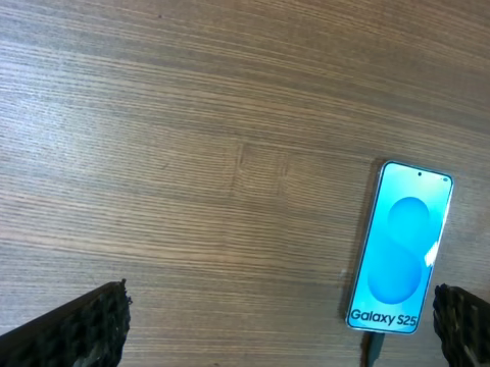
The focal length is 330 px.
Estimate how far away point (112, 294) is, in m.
0.090
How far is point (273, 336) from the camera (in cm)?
27.3
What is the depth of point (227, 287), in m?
0.261
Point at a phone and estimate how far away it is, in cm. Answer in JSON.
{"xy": [413, 189], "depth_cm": 28.1}
